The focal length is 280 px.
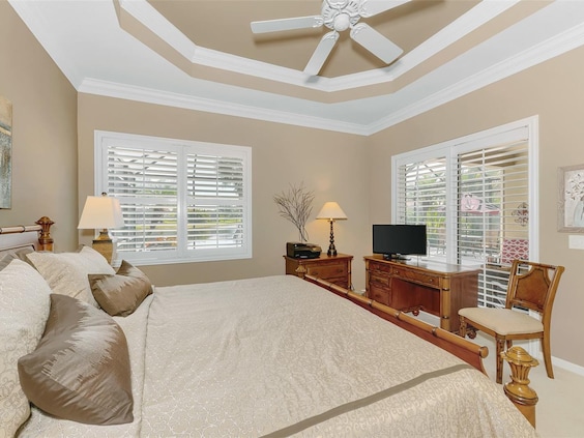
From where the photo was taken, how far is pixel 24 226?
1927 millimetres

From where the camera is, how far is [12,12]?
189cm

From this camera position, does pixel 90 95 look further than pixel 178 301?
Yes

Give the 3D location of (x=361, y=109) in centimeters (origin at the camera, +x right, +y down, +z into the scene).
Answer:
(98, -154, 398)

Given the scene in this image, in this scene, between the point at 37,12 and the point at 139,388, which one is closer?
the point at 139,388

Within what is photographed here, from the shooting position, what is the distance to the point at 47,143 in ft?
7.77

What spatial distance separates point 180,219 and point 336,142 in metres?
2.62

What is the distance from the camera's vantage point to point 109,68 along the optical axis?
2.89m

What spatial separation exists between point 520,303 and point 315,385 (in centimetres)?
243

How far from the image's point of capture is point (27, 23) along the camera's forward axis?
6.76ft

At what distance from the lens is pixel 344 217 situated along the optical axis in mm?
3930

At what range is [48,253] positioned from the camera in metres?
1.62

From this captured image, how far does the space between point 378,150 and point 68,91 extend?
4035 millimetres

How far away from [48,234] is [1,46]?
48.7 inches

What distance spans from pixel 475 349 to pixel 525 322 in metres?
1.51

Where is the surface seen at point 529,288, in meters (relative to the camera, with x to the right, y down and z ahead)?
(2.05, 0.60, 2.47)

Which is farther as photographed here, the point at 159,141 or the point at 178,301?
the point at 159,141

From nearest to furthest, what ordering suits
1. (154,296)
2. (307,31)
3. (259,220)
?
(154,296), (307,31), (259,220)

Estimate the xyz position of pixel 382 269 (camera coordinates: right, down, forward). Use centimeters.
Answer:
(115, 65, 363)

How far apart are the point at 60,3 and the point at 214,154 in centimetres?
195

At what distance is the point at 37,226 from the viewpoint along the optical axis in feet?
6.61

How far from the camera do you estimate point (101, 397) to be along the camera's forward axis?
83 cm

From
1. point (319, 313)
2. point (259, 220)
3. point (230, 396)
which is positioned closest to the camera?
point (230, 396)
